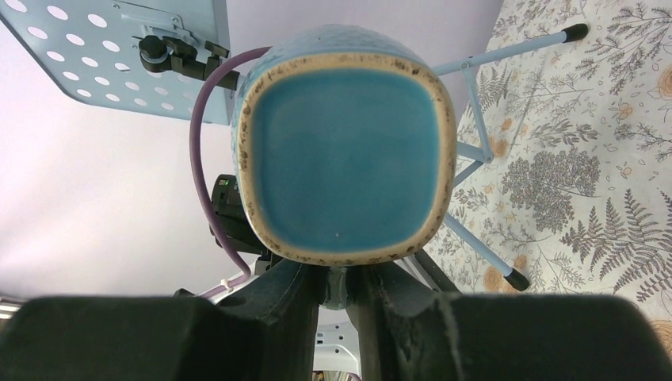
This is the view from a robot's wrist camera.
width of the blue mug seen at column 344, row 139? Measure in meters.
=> 0.050 meters
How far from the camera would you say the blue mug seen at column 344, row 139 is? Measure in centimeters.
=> 7.5 centimeters
